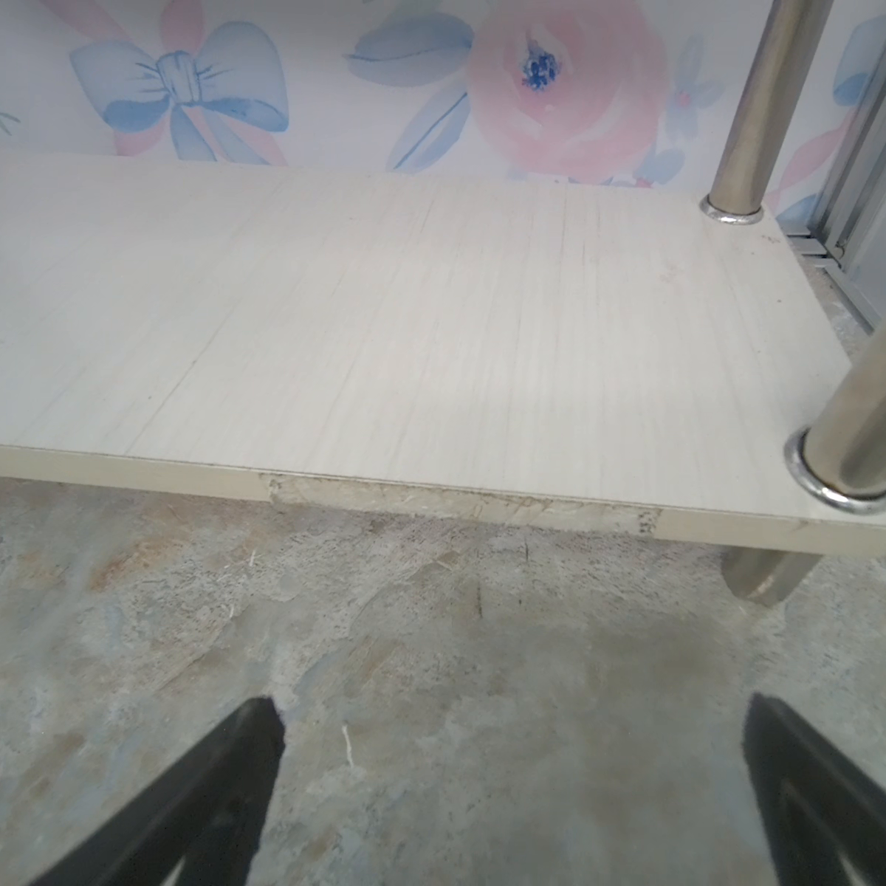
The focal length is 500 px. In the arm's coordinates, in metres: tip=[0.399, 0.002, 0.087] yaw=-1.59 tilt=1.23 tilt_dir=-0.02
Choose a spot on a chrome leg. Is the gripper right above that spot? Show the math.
Chrome leg: at (763, 577)
Spot straight below the gripper: (501, 810)
Offset right in the image ≈ 0.097 m
Offset up in the image ≈ 0.065 m
Image right, in the arm's axes = (cos(yaw), sin(yaw)) = (cos(-1.59), sin(-1.59)) = (-0.019, -1.000)
Image up, in the arm's axes = (-sin(yaw), cos(yaw)) = (1.000, -0.019)
Move = offset right × image right + offset up × image up = 0.097 × (-0.019, -1.000) + 0.065 × (1.000, -0.019) = (0.063, -0.098) m
Target = tip + move = (0.399, 0.002) + (0.063, -0.098) = (0.462, -0.096) m
Distance to move = √(0.063² + (-0.098)²) = 0.117 m
Lined up (within 0.02 m)? 0.117 ≥ 0.02, so no
